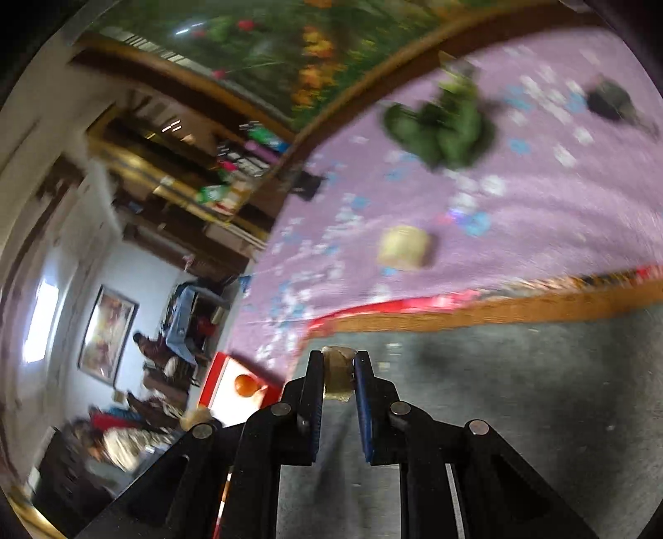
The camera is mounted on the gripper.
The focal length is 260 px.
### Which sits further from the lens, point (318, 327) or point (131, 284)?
point (131, 284)

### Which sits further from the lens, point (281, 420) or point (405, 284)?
point (405, 284)

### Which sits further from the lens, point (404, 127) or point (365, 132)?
point (365, 132)

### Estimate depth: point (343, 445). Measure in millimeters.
178 millimetres

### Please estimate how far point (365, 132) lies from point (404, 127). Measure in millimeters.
284 millimetres

